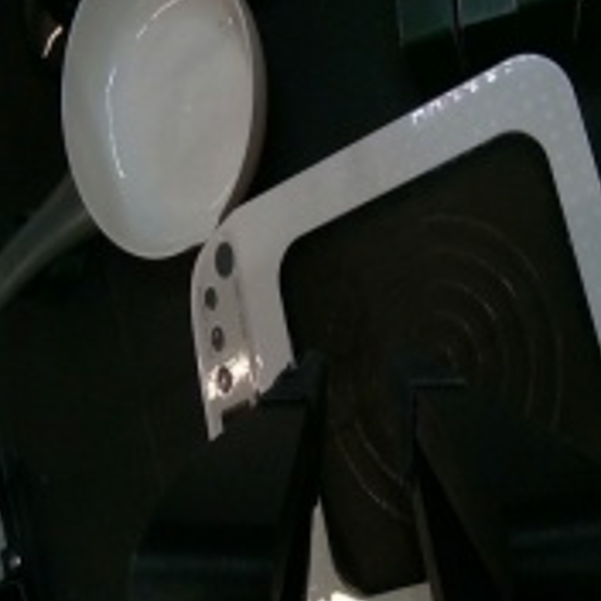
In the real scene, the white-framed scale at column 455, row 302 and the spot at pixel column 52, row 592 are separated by 26 centimeters, point to point.
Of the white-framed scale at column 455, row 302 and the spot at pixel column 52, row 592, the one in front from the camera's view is the white-framed scale at column 455, row 302.
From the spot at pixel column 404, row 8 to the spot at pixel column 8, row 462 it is 30 centimeters.
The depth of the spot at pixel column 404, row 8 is 21 centimeters.
